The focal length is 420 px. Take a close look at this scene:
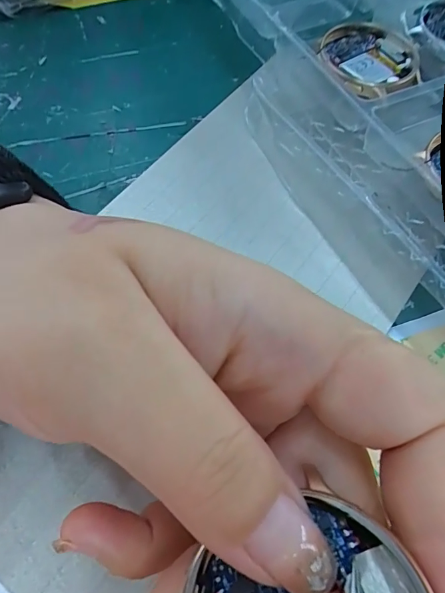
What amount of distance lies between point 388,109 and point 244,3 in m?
0.087

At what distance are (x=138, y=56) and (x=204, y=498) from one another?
25.3cm

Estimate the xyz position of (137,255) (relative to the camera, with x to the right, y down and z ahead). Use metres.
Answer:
(-0.015, -0.007, 0.072)

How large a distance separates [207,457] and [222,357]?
0.066ft

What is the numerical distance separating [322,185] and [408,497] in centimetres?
14.5

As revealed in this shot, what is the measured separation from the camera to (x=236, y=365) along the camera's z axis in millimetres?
78

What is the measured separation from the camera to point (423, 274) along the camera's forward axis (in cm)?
16.8

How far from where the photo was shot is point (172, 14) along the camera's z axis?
25.5 cm

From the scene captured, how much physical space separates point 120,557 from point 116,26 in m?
0.284

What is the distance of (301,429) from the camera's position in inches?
3.51

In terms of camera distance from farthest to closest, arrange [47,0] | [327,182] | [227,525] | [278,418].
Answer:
[47,0]
[327,182]
[278,418]
[227,525]

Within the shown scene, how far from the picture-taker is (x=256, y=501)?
67mm

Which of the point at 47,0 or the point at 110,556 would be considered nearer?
the point at 110,556

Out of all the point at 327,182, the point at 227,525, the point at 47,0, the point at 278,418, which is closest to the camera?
the point at 227,525

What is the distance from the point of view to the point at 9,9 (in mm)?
251

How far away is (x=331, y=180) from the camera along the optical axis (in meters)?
0.186

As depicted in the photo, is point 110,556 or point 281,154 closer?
point 110,556

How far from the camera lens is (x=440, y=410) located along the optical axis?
7.3 centimetres

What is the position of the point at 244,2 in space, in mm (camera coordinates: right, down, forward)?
(11, -140, 199)

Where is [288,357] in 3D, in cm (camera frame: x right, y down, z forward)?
(1.2, 1.1, 7.6)

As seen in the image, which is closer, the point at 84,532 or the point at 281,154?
the point at 84,532

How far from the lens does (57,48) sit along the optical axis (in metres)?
0.246
